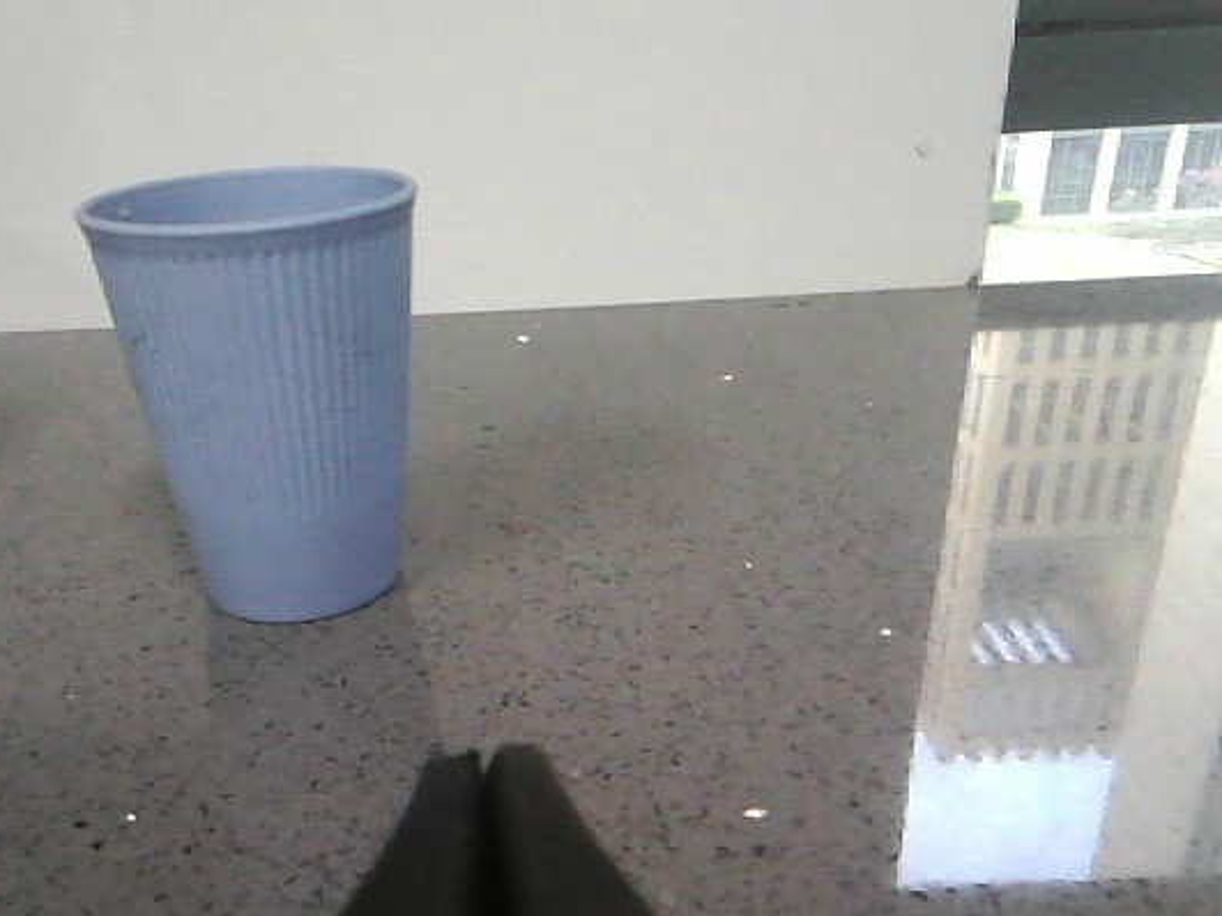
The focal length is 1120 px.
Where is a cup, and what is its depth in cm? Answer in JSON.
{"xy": [265, 383], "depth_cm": 26.1}
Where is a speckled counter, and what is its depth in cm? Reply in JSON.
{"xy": [1062, 712], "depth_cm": 25.1}
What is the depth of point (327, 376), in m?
0.266
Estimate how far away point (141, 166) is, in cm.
54.2
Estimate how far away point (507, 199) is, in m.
0.542
